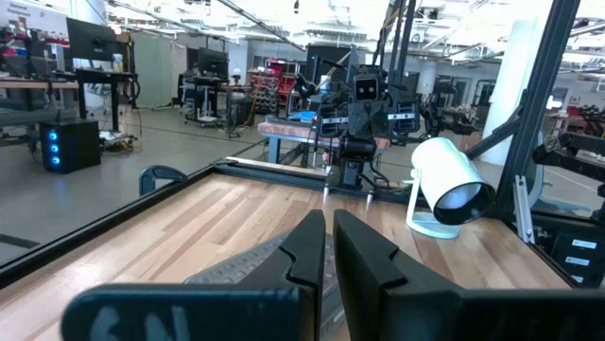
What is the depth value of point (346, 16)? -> 463 cm
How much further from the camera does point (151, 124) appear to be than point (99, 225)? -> 441 cm
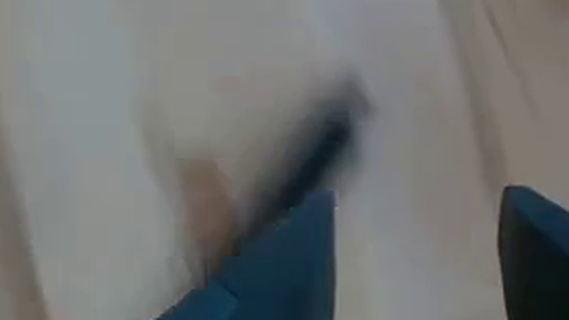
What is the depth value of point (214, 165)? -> 18 cm
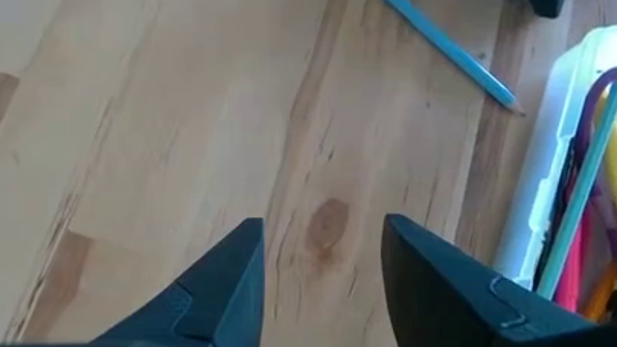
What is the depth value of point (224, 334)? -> 6 cm
